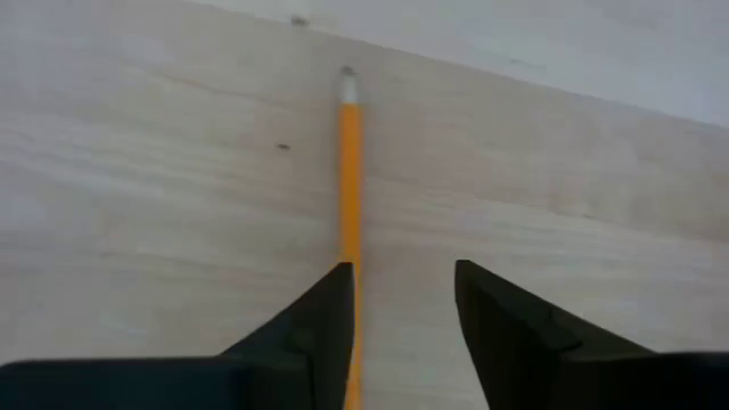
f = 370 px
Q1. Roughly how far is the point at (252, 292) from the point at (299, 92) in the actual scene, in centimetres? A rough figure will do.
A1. Somewhere around 8 centimeters.

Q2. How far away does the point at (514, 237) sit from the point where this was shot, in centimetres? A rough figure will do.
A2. Around 15 centimeters.

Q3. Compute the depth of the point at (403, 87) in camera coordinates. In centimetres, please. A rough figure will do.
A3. Somewhere near 14 centimeters.

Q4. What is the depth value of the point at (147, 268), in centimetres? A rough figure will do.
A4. About 14 centimeters.

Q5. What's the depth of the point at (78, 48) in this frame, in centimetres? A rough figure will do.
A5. It's roughly 13 centimeters from the lens.

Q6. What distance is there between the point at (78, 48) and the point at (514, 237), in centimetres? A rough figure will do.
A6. About 18 centimeters, straight-line.

